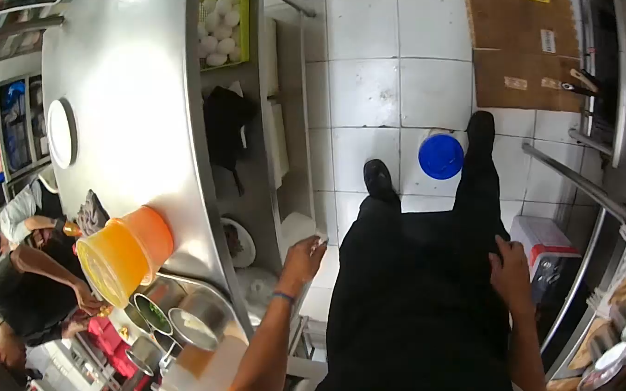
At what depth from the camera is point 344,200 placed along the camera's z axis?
1309 millimetres

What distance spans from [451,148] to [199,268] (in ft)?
2.80

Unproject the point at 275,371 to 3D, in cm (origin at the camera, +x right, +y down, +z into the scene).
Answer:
(-7.0, 28.5, 40.3)

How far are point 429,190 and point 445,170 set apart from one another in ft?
0.86

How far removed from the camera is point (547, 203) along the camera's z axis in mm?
963

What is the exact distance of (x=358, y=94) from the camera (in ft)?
3.65

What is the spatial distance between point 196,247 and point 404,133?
915mm

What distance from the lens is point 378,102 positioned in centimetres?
109.9

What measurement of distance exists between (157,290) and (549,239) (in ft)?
4.23

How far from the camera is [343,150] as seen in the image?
4.014 ft

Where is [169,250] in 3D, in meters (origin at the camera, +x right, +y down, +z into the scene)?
(-0.291, 0.104, 0.515)

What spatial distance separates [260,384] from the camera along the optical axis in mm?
383

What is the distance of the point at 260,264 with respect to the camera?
92.9 centimetres

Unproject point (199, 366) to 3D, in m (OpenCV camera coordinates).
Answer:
(-0.265, 0.367, 0.512)

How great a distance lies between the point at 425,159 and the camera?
0.93m

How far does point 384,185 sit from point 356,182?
0.13m

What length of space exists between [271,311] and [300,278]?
0.09m

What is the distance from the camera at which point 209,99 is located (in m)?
0.74
